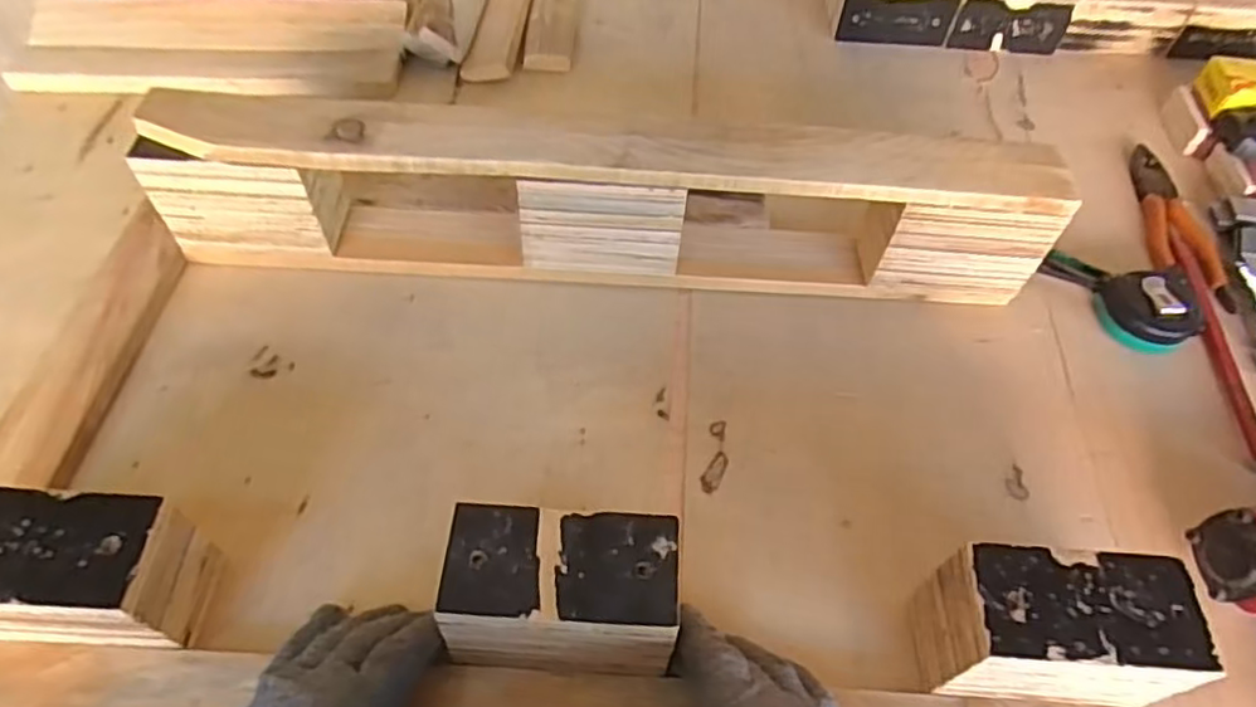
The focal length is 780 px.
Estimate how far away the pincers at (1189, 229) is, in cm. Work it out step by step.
Endpoints: (1128, 159), (1237, 309)
Actual size ≈ 16.3 cm
Size in pixels = √((1237 − 1128)² + (309 − 159)²) = 185 px
Distance = focal length × actual size / size in pixels = 780 × 16.3 / 185 = 68.7 cm
